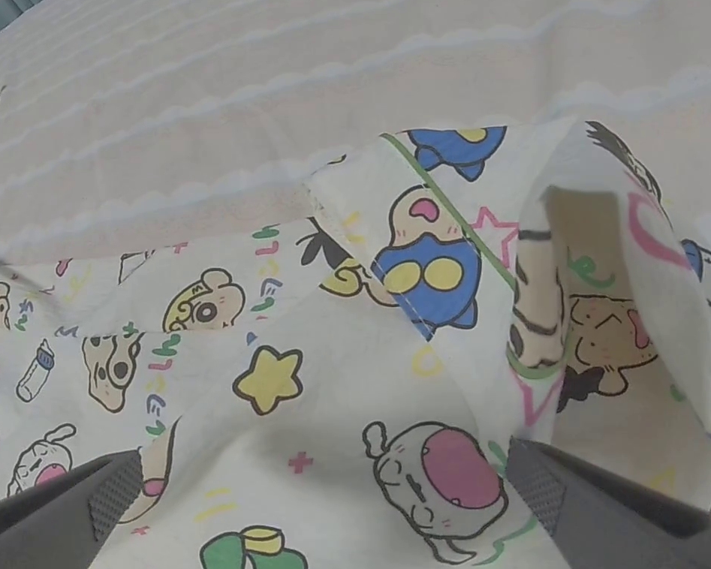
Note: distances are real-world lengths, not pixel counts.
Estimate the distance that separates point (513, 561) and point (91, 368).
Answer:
18.6 cm
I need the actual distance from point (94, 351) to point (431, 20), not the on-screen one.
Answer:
27.7 cm
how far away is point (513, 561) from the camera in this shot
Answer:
9.5 cm
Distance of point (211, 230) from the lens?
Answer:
18.8 cm
